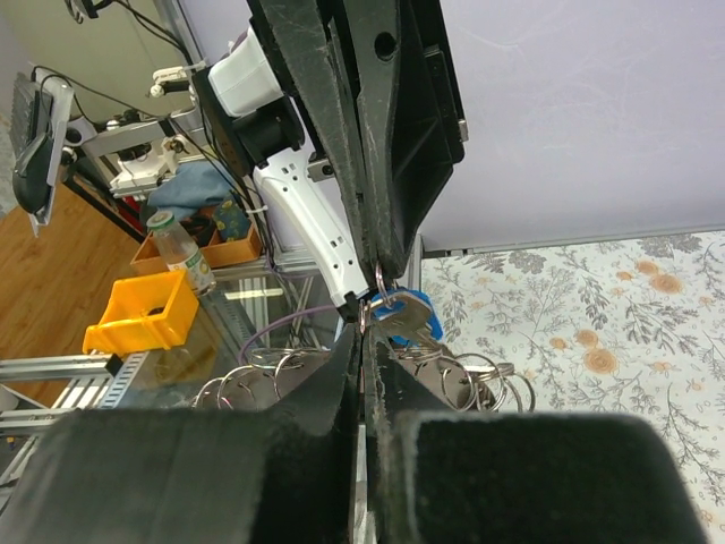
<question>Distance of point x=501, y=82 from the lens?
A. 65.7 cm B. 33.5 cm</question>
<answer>A</answer>
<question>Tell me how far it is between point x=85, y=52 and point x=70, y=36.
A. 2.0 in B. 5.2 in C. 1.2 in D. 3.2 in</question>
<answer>D</answer>
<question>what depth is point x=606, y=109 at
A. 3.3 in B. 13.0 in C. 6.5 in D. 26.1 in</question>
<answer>D</answer>
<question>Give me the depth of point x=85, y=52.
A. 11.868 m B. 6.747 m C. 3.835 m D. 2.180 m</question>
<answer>D</answer>
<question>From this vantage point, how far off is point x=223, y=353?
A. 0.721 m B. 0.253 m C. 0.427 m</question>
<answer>A</answer>
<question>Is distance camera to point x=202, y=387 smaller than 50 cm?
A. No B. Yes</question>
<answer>A</answer>
